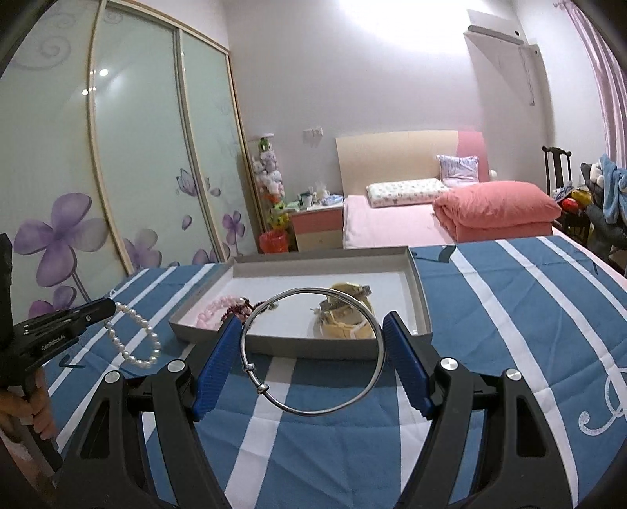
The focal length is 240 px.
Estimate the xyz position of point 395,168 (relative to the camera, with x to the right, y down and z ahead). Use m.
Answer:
(0.731, -0.771, 1.990)

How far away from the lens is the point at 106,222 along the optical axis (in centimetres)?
74.6

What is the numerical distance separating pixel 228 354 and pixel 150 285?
21.11 inches

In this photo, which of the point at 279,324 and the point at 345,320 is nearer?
the point at 345,320

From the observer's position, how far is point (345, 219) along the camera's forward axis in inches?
68.29

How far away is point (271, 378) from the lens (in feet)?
0.732

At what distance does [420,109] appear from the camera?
1.783 m

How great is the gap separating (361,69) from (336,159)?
3.068 ft

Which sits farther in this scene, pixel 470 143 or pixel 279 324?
pixel 470 143

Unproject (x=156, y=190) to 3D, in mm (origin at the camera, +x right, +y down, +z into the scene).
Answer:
(-874, -354, 1105)

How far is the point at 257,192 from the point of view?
7.701 feet

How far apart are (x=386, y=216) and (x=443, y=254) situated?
1.205m

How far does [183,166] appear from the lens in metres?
1.335

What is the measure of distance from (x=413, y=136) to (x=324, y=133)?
0.818 m

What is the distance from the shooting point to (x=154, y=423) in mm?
165

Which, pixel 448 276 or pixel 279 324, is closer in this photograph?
pixel 279 324

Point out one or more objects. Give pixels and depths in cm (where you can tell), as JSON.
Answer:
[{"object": "thin silver bangle", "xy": [251, 368]}, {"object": "tray", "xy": [298, 347], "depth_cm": 23.3}]

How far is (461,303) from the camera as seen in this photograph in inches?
10.52
